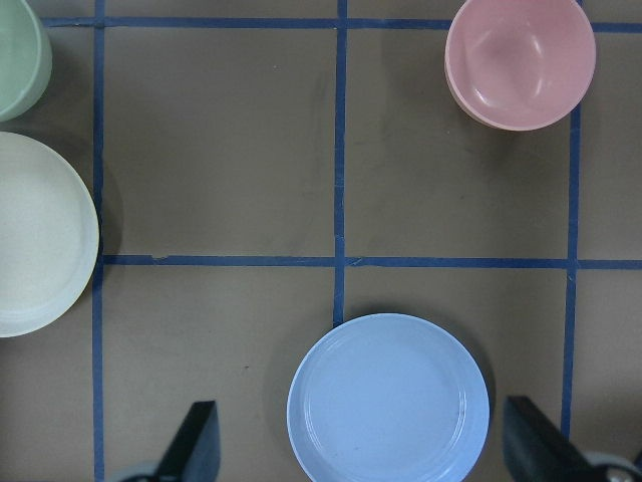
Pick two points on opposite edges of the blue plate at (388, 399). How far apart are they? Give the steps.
Real size ≈ 19.9 cm
Edge pixels: (288, 397), (489, 397)
Apparent size = 489 − 288 = 201 px
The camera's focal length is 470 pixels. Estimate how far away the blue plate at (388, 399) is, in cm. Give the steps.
Distance = focal length × real size / apparent size = 470 × 19.9 / 201 = 46.5 cm
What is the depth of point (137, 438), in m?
0.484
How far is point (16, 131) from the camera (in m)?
0.470
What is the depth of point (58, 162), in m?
0.445
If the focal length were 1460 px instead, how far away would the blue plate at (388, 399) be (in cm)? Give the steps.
Distance = focal length × real size / apparent size = 1460 × 19.9 / 201 = 144.5 cm
